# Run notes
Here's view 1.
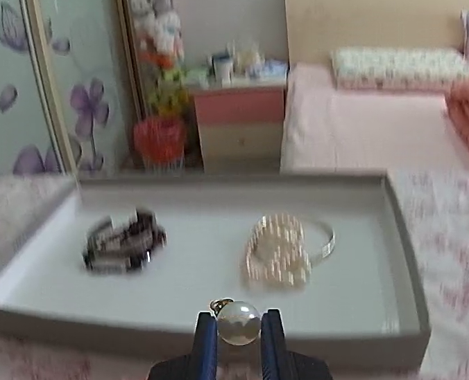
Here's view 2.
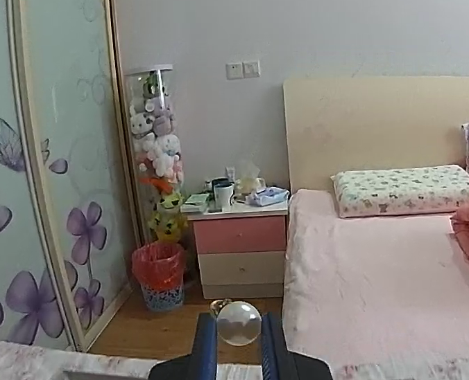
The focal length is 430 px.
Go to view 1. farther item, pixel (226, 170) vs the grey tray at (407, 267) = pixel (226, 170)
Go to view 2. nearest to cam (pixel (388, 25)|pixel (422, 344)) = pixel (422, 344)
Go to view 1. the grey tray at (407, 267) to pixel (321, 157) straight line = 965 millimetres
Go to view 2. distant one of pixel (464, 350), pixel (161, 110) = pixel (161, 110)
